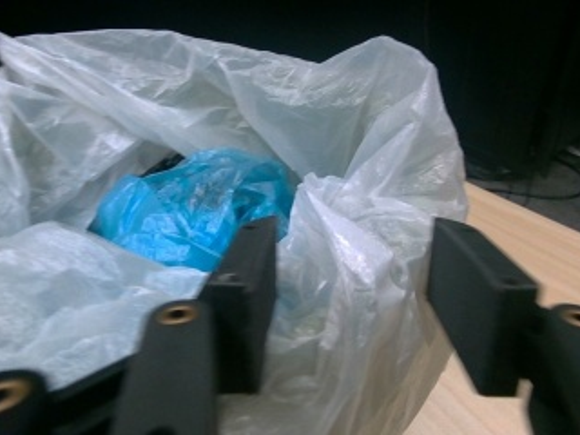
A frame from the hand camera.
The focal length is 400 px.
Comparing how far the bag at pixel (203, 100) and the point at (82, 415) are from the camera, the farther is the bag at pixel (203, 100).
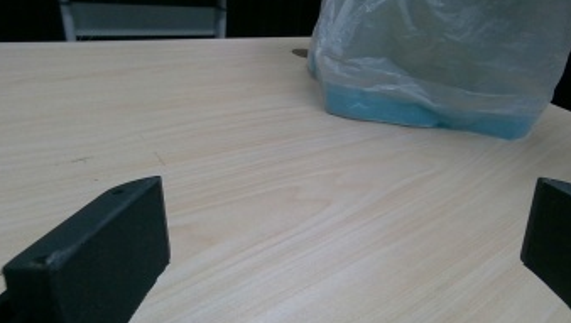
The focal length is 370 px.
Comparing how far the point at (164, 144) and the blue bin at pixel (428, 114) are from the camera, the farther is the blue bin at pixel (428, 114).
